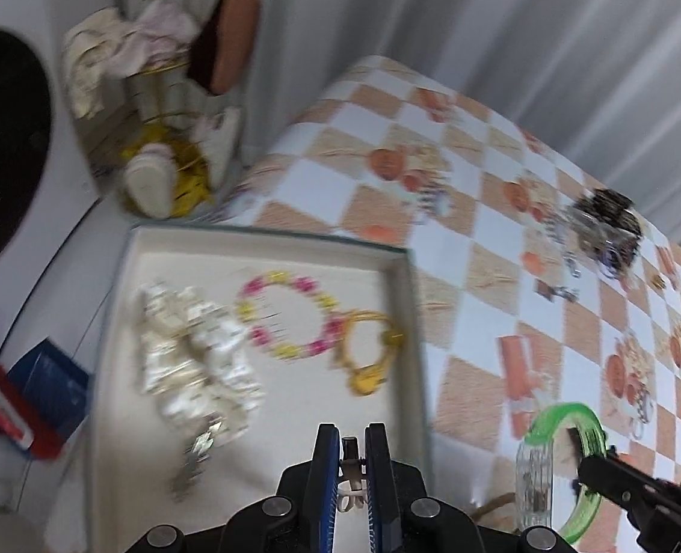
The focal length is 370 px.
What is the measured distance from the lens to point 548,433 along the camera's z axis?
14.4 centimetres

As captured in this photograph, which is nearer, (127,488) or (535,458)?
(535,458)

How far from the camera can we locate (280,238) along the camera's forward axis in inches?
10.59

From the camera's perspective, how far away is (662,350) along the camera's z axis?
1.230 ft

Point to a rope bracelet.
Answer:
(494, 507)

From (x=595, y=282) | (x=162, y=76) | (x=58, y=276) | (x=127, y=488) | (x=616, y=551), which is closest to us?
(x=127, y=488)

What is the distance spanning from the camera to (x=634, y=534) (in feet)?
0.760

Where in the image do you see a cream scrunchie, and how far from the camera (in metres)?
(193, 362), 0.212 metres

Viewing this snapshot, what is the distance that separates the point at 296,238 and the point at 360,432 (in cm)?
14.5

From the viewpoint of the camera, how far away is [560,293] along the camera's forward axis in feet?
1.187

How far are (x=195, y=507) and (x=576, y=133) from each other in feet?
2.845

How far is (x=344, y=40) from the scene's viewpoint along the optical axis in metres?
0.715

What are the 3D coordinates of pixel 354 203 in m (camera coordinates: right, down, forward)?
(0.013, -0.069, 0.344)

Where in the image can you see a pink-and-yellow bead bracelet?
[289,314]

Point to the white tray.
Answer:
(169,242)

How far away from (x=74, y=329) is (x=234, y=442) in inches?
31.16

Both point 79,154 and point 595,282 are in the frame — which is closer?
point 595,282

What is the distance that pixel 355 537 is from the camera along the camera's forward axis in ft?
0.649

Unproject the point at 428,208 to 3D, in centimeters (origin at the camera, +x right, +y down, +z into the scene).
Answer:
(8.9, -7.1, 36.8)

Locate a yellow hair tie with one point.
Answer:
[367, 353]

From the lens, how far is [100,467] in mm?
170

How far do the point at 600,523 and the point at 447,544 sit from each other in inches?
13.69
